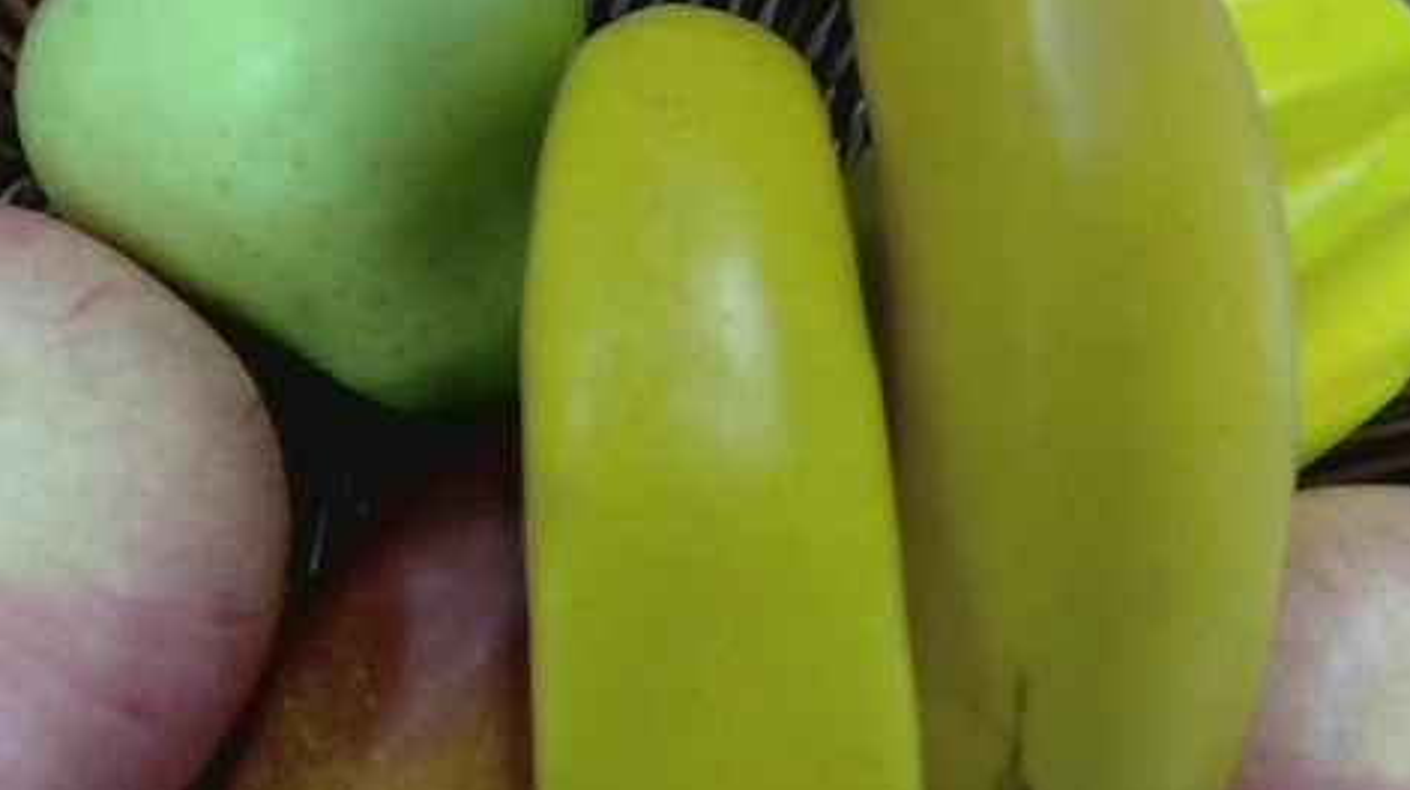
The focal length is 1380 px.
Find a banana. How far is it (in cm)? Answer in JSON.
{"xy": [1088, 336], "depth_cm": 10.8}
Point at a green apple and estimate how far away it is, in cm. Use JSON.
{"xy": [291, 67], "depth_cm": 15.6}
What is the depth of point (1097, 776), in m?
0.111
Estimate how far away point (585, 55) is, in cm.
13.5
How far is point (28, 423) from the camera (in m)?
0.142
